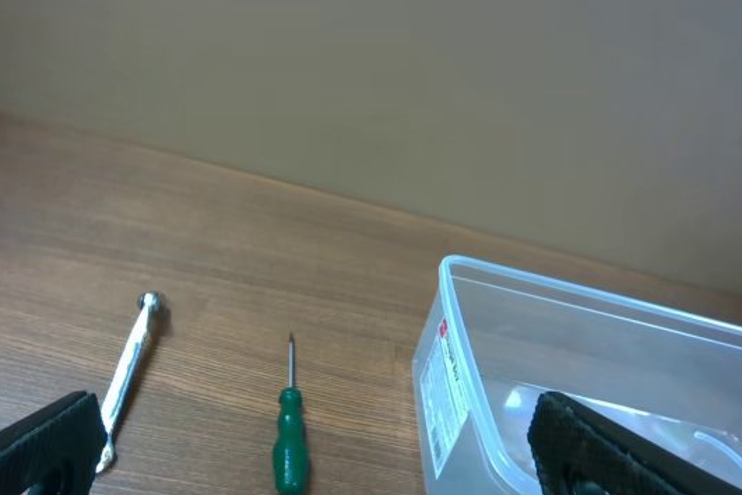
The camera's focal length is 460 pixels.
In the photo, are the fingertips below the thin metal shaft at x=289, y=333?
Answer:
Yes.
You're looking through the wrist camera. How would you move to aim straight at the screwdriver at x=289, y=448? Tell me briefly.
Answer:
Approximately 1.8 centimeters to the left and 14.5 centimeters down.
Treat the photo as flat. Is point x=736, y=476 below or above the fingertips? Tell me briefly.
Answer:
In the photo, point x=736, y=476 is below the fingertips.
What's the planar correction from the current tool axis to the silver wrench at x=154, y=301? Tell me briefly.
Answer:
You'd move 12.4 centimeters to the left and 10.8 centimeters down.
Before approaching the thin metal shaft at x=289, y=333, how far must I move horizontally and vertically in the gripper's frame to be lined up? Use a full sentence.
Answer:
The gripper should go 2.6 centimeters to the left and 14.7 centimeters down.
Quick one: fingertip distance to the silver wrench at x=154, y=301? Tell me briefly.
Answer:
About 27.1 centimeters.
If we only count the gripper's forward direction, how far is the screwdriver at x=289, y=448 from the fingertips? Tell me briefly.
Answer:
Approx. 11.5 centimeters.
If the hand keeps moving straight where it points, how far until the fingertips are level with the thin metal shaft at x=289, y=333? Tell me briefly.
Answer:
About 22.9 centimeters, forward only.
